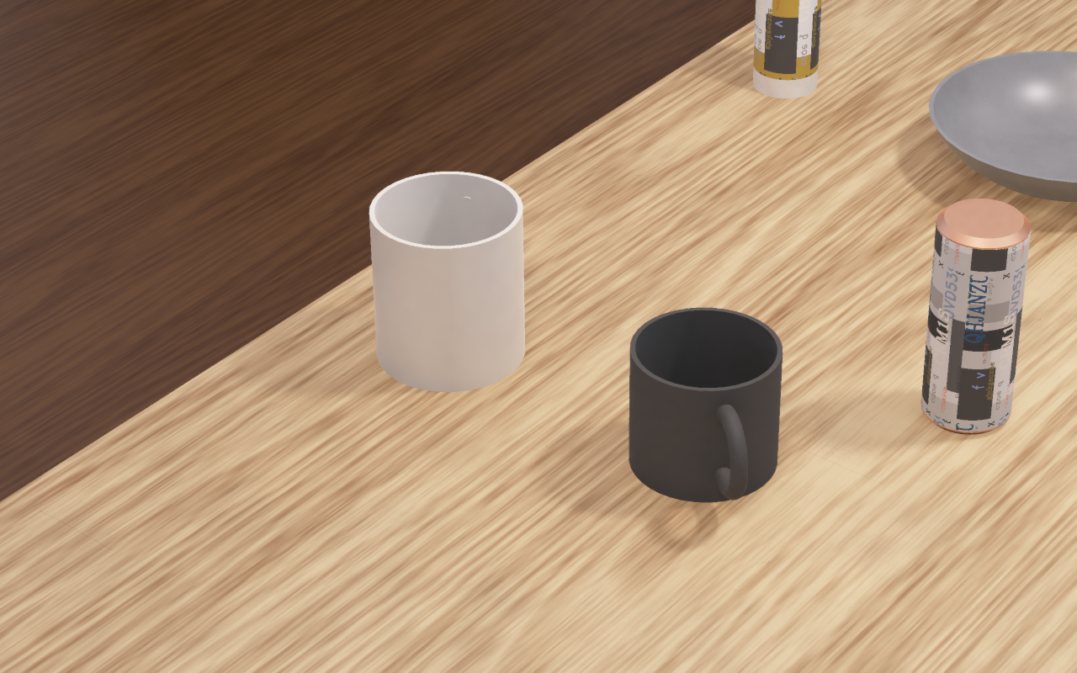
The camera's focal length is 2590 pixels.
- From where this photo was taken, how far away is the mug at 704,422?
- 4.7 ft
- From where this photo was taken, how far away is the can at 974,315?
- 4.8 ft
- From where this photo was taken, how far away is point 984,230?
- 4.8 ft
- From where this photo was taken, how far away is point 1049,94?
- 6.0 ft
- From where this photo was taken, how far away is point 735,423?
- 4.6 ft
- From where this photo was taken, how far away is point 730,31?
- 12.5 ft
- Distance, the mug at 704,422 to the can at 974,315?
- 0.6 ft
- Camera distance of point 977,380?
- 4.9 ft
